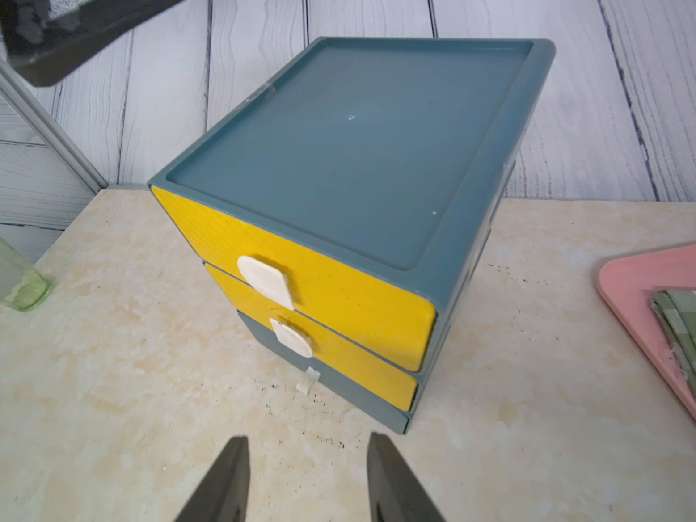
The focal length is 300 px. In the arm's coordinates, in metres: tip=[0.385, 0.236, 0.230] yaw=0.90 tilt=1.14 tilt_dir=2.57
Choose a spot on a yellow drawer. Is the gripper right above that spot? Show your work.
Yellow drawer: at (371, 372)
Where the gripper would land: (362, 495)
Error right in the picture ≈ 0.020 m
Error up in the picture ≈ 0.054 m
Picture right, in the arm's axes = (cos(yaw), sin(yaw)) = (cos(0.90), sin(0.90)) = (0.622, 0.783)
Picture up, in the arm's axes = (-sin(yaw), cos(yaw)) = (-0.783, 0.622)
Move = error right · picture right + error up · picture up = 0.020 · (0.622, 0.783) + 0.054 · (-0.783, 0.622) = (-0.030, 0.049) m
Target = tip + move = (0.385, 0.236) + (-0.030, 0.049) = (0.355, 0.285) m
Length of the move = √((-0.030)² + 0.049²) = 0.057 m
Lined up (within 0.02 m)? 0.057 ≥ 0.02, so no
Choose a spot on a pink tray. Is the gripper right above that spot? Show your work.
Pink tray: at (654, 266)
Where the gripper would land: (362, 495)
Error right in the picture ≈ 0.331 m
Error up in the picture ≈ 0.189 m
Picture right, in the arm's axes = (cos(yaw), sin(yaw)) = (cos(0.90), sin(0.90)) = (0.622, 0.783)
Picture up, in the arm's axes = (-sin(yaw), cos(yaw)) = (-0.783, 0.622)
Move = error right · picture right + error up · picture up = 0.331 · (0.622, 0.783) + 0.189 · (-0.783, 0.622) = (0.058, 0.377) m
Target = tip + move = (0.385, 0.236) + (0.058, 0.377) = (0.443, 0.613) m
Length of the move = √(0.058² + 0.377²) = 0.381 m
Lined up (within 0.02 m)? 0.381 ≥ 0.02, so no
